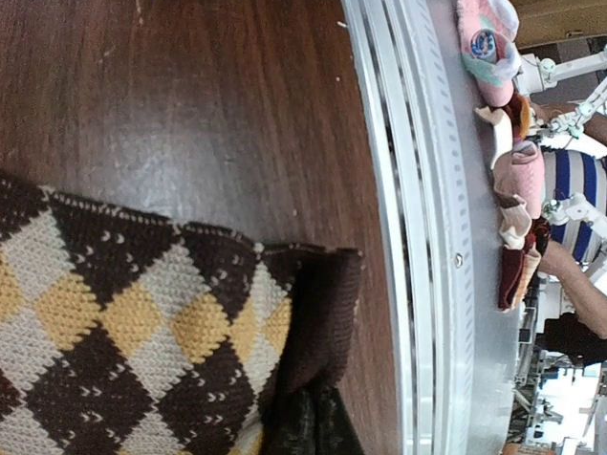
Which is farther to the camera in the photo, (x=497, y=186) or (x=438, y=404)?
(x=497, y=186)

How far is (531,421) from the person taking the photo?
2.100 metres

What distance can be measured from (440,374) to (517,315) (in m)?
0.438

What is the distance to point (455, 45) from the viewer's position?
263 mm

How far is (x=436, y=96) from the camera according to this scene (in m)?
0.195

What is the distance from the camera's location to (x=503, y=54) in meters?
0.239

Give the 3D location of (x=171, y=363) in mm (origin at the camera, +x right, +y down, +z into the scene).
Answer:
(-28, 29, 61)

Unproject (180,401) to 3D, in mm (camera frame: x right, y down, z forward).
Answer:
(-28, 38, 61)

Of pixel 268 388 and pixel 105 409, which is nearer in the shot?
pixel 105 409

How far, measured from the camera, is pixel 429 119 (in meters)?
0.180

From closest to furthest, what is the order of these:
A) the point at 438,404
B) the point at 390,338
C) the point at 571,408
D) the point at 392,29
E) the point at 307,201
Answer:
the point at 307,201 → the point at 390,338 → the point at 392,29 → the point at 438,404 → the point at 571,408

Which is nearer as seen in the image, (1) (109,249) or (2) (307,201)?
(1) (109,249)

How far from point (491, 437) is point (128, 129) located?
59.4 centimetres

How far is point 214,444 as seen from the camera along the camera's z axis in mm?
64

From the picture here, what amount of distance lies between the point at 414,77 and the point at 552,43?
2.941m

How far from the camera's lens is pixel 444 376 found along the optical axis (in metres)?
0.192

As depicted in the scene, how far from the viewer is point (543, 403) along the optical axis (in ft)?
6.915

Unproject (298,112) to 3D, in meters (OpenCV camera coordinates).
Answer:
(-0.002, -0.039, 0.104)

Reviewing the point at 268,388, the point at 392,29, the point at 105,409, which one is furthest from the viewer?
the point at 392,29

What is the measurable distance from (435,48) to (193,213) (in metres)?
0.231

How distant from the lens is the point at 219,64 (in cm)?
8.1

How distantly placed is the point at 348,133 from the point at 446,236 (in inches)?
4.08

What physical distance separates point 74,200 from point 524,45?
9.717 ft
